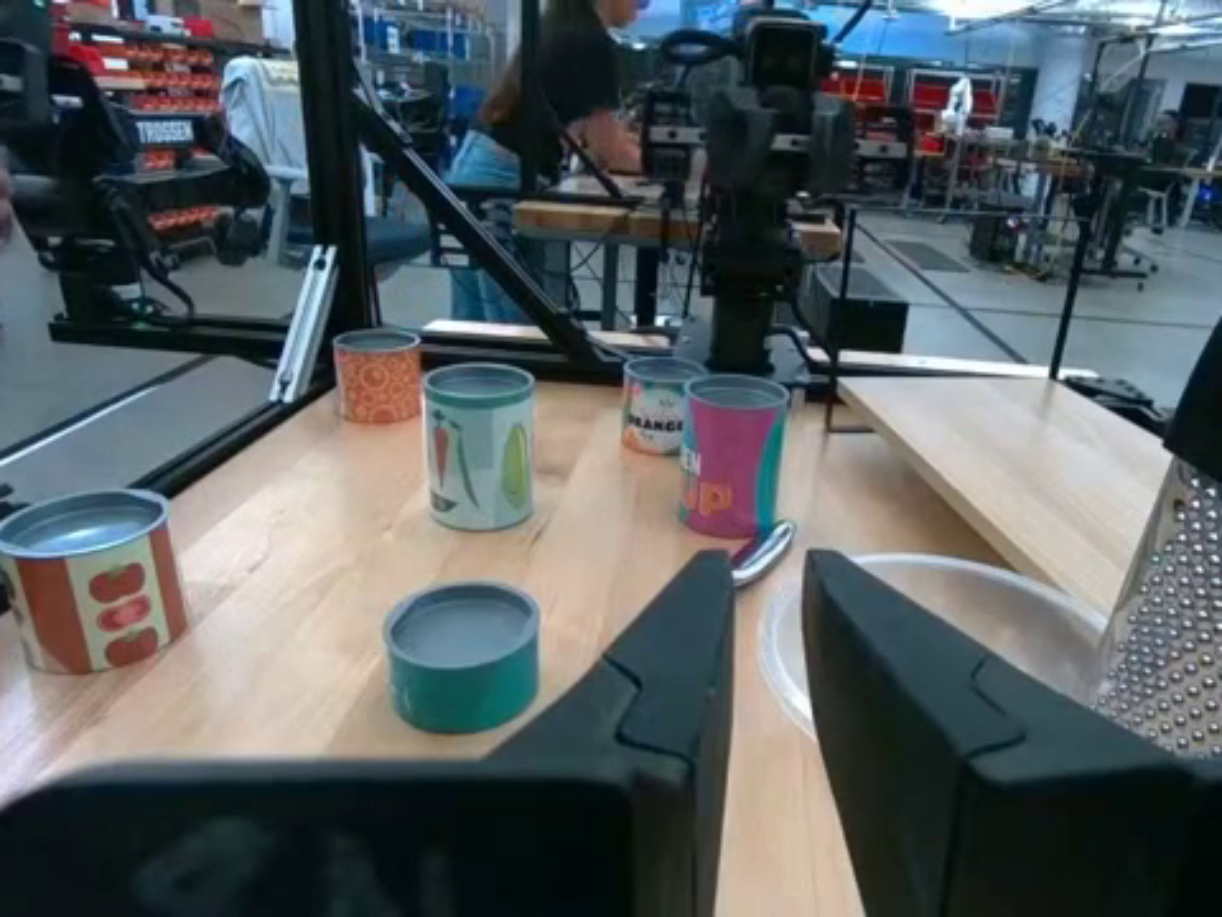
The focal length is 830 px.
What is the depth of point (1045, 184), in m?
3.97
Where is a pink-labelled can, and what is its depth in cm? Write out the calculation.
Pixel: (731, 454)
Edge pixels: (681, 452), (779, 460)
Apparent span = sqrt((779 - 681)^2 + (460 - 452)^2) = 98 px
Physical span ≈ 5.9 cm
Depth = focal length * physical span / apparent span = 830 * 5.9 / 98 = 50.0 cm
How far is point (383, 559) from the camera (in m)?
0.46
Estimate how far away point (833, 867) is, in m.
0.29
